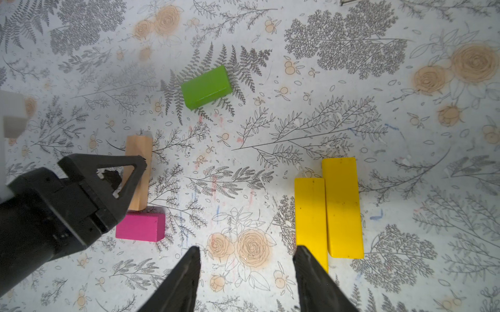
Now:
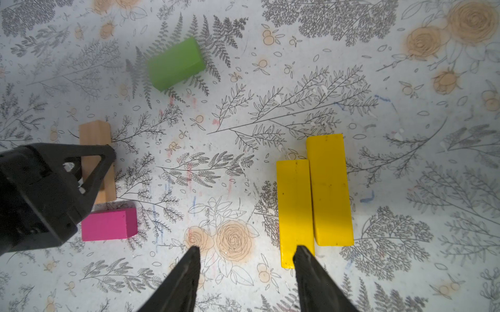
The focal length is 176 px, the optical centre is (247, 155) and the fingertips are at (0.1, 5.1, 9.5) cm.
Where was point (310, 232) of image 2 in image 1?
[324, 244]
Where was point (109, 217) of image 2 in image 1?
[140, 220]
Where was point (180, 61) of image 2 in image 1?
[211, 86]
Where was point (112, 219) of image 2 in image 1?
[143, 222]
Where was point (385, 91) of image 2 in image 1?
[394, 120]
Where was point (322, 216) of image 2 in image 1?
[335, 230]
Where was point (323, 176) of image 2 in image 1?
[337, 194]
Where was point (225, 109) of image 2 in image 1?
[249, 128]
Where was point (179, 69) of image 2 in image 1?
[210, 92]
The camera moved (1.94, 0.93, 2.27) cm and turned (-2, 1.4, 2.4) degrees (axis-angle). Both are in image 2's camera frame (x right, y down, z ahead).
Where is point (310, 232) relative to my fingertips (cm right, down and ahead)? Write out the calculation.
Same point in image 1: (324, 244)
Lens distortion: small
With the camera's turn undone = (324, 244) rotated by (2, -1.4, -2.4) degrees = (321, 232)
Disparity in x = 321 - 310 = 11 px
Pixels from centre = 321 - 247 = 74 px
Depth = (focal length * move right - pixels from centre * move ahead) / disparity = (176 * 1.94 - 74 * 2.27) / 11 = (341.44 - 167.98) / 11 = 173.46 / 11 = 15.8 cm
Right of the camera: about 5.7 cm
Down from the camera: about 6.4 cm
From the fingertips = (right, down, depth) - fingertips = (5.7, 6.4, 15.8) - (0.1, 5.1, 9.5) = (5.6, 1.3, 6.3) cm
Between the fingers? no
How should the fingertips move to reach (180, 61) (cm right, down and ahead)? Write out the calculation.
Same point in image 1: (211, 86)
Lens distortion: small
With the camera's turn undone = (211, 86) rotated by (2, -1.4, -2.4) degrees = (203, 80)
Disparity in x = 203 - 180 = 23 px
Pixels from centre = 203 - 247 = -44 px
Depth = (focal length * move right - pixels from centre * move ahead) / disparity = (176 * 1.94 - (-44) * 2.27) / 23 = (341.44 - (-99.88)) / 23 = 441.32 / 23 = 19.2 cm
Right of the camera: about -7.3 cm
Down from the camera: about -9.6 cm
From the fingertips = (right, down, depth) - fingertips = (-7.3, -9.6, 19.2) - (0.1, 5.1, 9.5) = (-7.4, -14.7, 9.7) cm
Between the fingers? no
